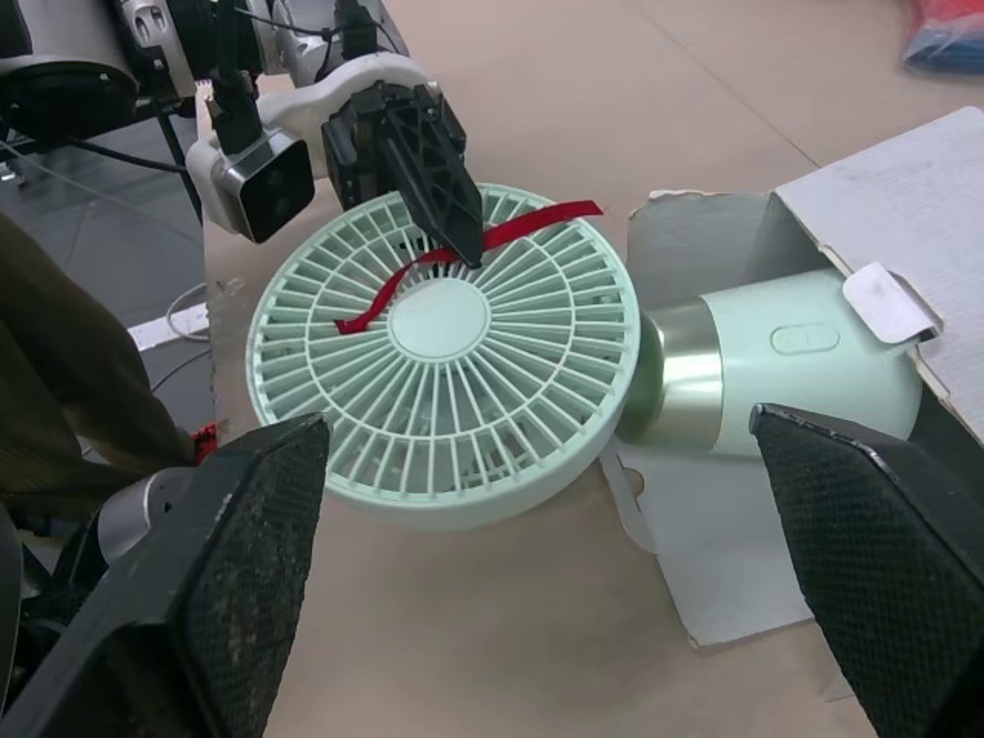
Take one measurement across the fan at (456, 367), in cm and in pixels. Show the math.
True span ≈ 13.9 cm
Edge pixels: (250, 338), (624, 391)
Apparent span = √((624 − 250)² + (391 − 338)²) = 378 px
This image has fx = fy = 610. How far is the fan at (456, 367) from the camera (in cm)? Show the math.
Depth = focal length × true span / apparent span = 610 × 13.9 / 378 = 22.4 cm
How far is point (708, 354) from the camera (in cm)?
22.9
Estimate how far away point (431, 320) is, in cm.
23.2
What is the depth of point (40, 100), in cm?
28.6
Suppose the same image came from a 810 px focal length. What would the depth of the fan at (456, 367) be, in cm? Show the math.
Depth = focal length × true span / apparent span = 810 × 13.9 / 378 = 29.8 cm
